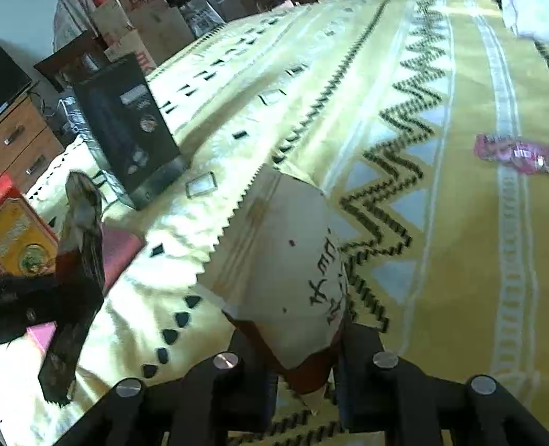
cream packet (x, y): (284, 257)
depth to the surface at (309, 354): 0.08 metres
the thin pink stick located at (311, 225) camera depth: no thin pink stick visible
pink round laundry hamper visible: false
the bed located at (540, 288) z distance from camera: 0.15 metres
